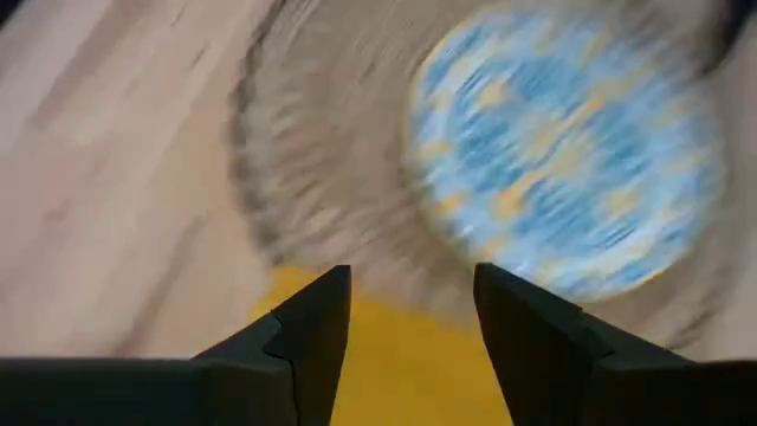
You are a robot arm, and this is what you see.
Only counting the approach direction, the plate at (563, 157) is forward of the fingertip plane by 6.8 in.
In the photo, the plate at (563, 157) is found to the right of the gripper.
